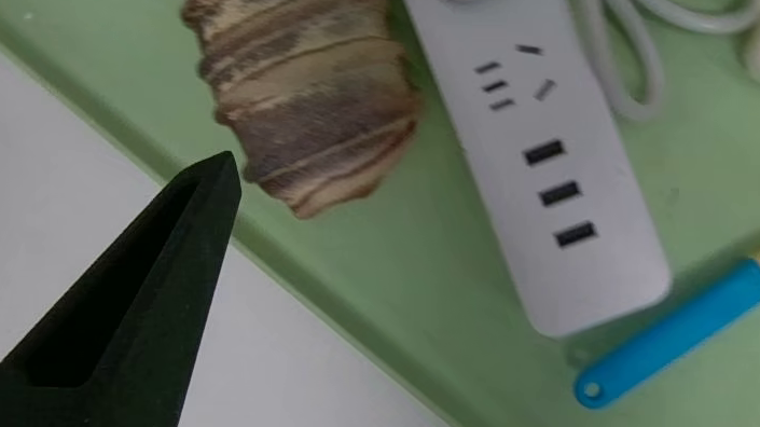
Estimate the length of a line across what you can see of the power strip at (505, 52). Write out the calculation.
Physical size: about 4.7 cm
Edges: (436, 80), (575, 25)
Apparent size = sqrt((575 - 436)^2 + (80 - 25)^2) = 149 px
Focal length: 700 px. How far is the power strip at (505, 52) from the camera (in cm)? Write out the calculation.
Distance from the camera = focal length * physical size / apparent size = 700 * 4.7 / 149 = 22.1 cm
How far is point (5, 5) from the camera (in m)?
0.271
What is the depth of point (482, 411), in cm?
26.2
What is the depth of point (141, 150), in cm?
26.7
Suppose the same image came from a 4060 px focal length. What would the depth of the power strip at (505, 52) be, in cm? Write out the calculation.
Distance from the camera = focal length * physical size / apparent size = 4060 * 4.7 / 149 = 128.1 cm
